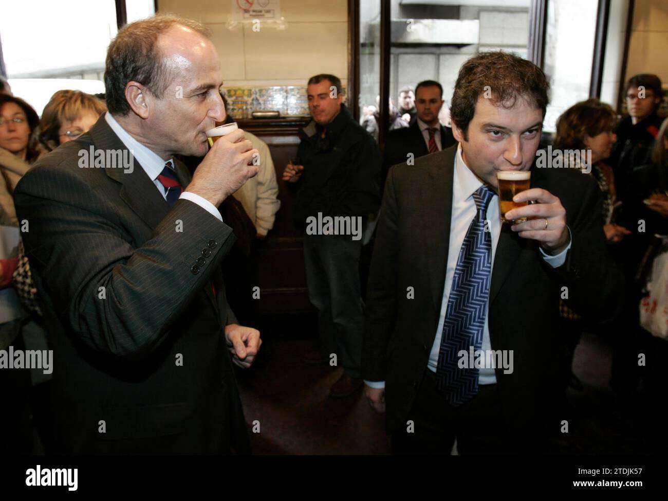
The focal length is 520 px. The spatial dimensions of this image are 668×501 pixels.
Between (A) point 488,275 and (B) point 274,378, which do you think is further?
(B) point 274,378

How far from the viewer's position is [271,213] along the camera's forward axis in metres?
4.02

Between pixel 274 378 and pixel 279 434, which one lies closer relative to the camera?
pixel 279 434

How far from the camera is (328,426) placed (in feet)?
10.3

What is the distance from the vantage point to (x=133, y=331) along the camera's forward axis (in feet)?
3.55

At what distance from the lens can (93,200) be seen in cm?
120

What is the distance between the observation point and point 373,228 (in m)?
4.33

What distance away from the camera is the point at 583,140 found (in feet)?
10.4

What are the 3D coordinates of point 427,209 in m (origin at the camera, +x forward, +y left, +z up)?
(1.70, -0.31, 0.14)

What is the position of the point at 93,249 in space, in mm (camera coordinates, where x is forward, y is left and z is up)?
(1123, 524, 3)

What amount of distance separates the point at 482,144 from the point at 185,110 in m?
0.84

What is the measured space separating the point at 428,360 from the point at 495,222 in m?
0.49

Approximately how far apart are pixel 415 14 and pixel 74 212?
186 inches

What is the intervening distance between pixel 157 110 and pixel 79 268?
0.48m

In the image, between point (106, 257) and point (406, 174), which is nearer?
point (106, 257)

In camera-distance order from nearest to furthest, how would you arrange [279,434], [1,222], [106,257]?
[106,257], [1,222], [279,434]

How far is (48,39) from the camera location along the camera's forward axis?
4367 millimetres

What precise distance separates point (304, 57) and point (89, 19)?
1.83m

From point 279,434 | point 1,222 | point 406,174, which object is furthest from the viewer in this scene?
point 279,434

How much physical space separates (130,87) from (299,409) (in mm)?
2501

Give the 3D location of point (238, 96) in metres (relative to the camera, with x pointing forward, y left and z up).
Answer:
(4.48, 0.83, 1.33)

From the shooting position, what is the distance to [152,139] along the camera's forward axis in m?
1.39

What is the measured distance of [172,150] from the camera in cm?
143
